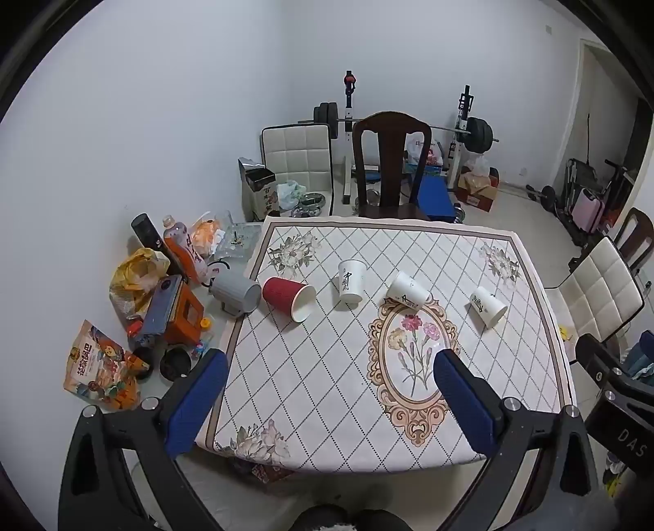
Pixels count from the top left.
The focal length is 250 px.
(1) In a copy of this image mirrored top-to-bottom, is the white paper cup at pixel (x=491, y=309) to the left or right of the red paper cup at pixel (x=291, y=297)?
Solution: Right
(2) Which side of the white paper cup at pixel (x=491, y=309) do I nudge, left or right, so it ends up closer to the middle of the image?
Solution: Right
